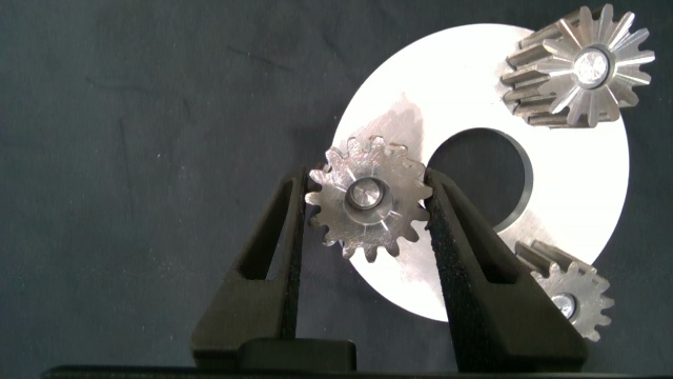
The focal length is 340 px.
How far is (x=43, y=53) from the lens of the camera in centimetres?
15.4

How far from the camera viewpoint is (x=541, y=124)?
14.8 cm

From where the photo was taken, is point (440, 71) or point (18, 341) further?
point (18, 341)

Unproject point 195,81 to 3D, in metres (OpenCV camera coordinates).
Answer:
(-0.065, -0.049, 0.156)

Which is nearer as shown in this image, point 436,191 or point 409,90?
point 436,191

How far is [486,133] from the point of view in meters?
0.16

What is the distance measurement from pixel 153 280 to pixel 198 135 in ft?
0.25

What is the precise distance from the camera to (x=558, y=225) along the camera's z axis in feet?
0.53

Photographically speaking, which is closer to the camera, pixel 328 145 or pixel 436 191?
pixel 436 191

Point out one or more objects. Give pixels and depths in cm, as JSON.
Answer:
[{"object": "disc", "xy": [589, 200], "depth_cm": 15.8}]

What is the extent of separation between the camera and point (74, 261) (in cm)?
17.0

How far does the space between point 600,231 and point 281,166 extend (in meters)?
0.15

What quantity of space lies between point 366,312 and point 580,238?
0.11 metres

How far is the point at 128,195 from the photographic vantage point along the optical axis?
0.538 ft

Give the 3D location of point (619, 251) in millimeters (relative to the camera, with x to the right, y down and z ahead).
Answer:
(142, 31, 169)

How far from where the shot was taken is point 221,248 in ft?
0.55

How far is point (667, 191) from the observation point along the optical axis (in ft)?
0.54

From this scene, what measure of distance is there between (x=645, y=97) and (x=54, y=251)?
0.29m
